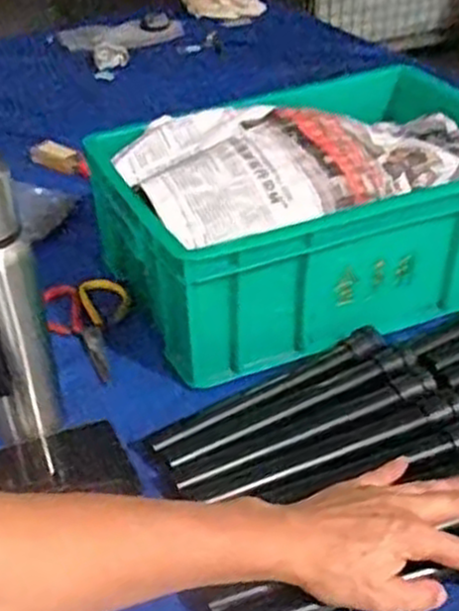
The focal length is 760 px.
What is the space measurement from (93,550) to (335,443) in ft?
0.920

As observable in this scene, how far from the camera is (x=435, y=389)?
26.19 inches

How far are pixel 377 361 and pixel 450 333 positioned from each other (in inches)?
3.53

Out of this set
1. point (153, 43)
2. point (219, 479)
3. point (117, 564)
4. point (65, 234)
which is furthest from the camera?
point (153, 43)

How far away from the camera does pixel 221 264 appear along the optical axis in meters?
0.647

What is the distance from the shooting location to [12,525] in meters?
0.368

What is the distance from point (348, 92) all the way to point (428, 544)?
2.092ft

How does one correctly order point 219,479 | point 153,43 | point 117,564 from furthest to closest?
point 153,43, point 219,479, point 117,564

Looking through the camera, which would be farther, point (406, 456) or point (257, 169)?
point (257, 169)

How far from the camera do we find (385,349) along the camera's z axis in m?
0.715

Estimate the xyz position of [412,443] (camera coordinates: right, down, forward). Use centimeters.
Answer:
(14.5, 11.0, 61.2)

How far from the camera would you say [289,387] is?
0.679 meters

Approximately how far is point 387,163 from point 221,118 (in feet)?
0.602

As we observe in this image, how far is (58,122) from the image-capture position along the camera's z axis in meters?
1.453

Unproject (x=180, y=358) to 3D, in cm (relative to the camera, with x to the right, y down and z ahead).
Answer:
(-4.5, 5.0, 70.3)

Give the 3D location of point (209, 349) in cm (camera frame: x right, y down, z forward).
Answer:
(-1.8, 4.0, 69.1)

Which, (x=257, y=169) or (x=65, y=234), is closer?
(x=257, y=169)

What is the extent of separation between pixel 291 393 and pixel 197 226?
0.170 m

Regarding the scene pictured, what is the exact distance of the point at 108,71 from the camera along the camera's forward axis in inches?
58.13

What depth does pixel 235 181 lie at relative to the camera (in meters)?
0.728

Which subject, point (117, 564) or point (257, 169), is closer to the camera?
point (117, 564)

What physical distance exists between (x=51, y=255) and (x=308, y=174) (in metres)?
0.361

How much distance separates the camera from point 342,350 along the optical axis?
716mm
